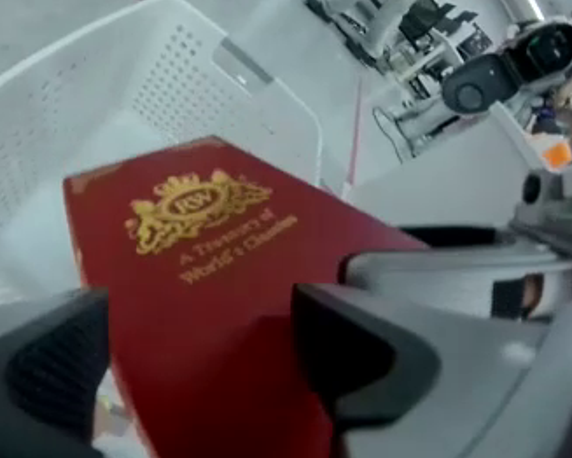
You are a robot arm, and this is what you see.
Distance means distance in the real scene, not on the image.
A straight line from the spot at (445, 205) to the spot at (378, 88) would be 67.0 in long.
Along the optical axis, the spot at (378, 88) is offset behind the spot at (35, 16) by 60.8 in.
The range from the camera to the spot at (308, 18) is 51.8 in.
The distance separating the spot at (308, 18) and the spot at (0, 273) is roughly 71.2 in.
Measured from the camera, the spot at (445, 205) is 16.4 in away.
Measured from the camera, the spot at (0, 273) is 7.2 in away.
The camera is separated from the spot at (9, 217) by 7.2 in.
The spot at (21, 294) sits 7.8 in from the camera.
